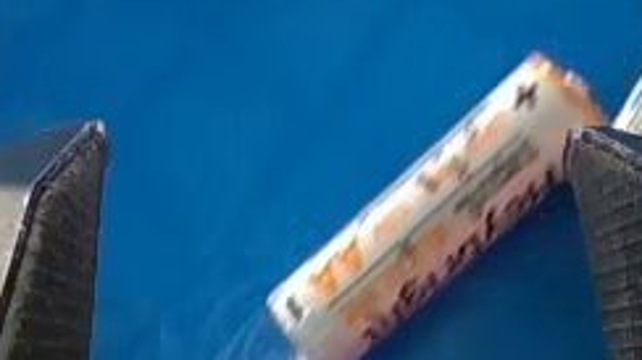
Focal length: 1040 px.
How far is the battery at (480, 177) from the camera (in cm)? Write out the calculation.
Actual span ≈ 4.9 cm
Opposite edges: (297, 345), (583, 84)
Span in pixels = sqrt((583 - 297)^2 + (345 - 84)^2) = 387 px
Distance = focal length * actual span / span in pixels = 1040 * 4.9 / 387 = 13.2 cm
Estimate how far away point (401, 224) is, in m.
0.132
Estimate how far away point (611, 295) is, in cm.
9.6
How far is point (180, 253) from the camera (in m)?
0.155
